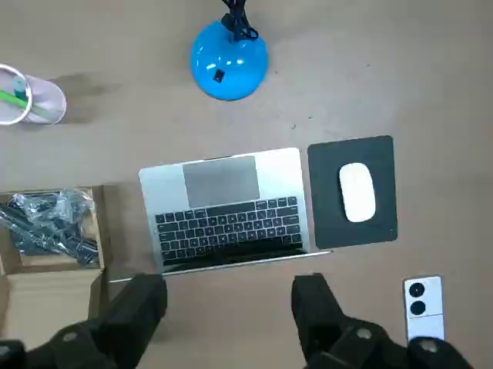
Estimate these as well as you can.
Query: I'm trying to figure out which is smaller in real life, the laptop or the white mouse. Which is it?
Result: the white mouse
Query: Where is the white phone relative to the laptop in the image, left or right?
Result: right
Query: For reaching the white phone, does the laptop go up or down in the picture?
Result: down
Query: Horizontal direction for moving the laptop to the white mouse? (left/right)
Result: right
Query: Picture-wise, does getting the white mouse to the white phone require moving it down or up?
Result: down
